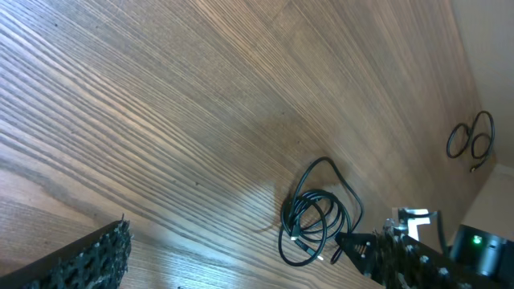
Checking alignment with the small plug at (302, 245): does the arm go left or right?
right
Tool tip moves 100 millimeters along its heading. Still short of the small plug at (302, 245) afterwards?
Yep
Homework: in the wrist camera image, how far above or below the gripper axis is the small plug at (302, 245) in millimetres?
310 down
